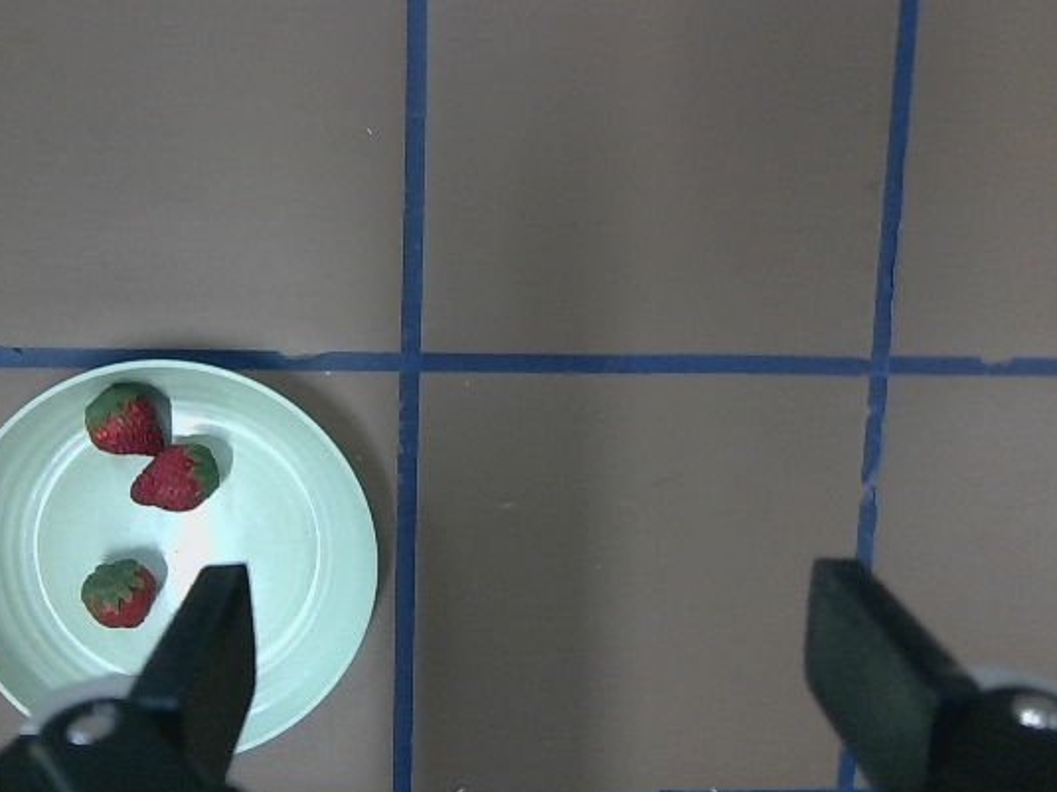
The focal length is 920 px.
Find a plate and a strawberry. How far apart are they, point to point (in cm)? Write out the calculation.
Plate: at (44, 512), depth ≈ 44.8 cm
Strawberry: at (180, 476), depth ≈ 42.6 cm
Difference in the image plane ≈ 7.6 cm
Depth difference = 44.8 - 42.6 = 2.2 cm
Distance = sqrt(difference in the image plane^2 + depth difference^2) = sqrt(7.6^2 + 2.2^2) = 7.9 cm
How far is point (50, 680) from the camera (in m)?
0.451
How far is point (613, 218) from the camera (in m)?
0.455
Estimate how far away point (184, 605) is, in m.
0.131
